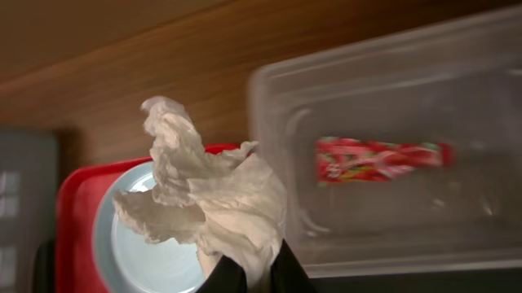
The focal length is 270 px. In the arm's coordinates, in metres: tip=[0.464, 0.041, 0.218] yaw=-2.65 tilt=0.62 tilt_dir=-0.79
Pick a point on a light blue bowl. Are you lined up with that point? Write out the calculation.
Light blue bowl: pixel (142, 268)
Spot straight below the gripper: (257, 242)
Gap right in the image ≈ -0.198 m
Gap up in the image ≈ -0.084 m
Image right, in the arm's axes = (cos(yaw), sin(yaw)) = (cos(-2.65), sin(-2.65)) = (-0.882, -0.472)
Image up, in the arm's axes = (-sin(yaw), cos(yaw)) = (0.472, -0.882)
Move = gap right × image right + gap up × image up = -0.198 × (-0.882, -0.472) + (-0.084) × (0.472, -0.882) = (0.135, 0.168) m
Target = tip + move = (0.464, 0.041) + (0.135, 0.168) = (0.599, 0.209) m
Length of the move = √(0.135² + 0.168²) = 0.216 m
Lined up (within 0.02 m)? 0.216 ≥ 0.02, so no
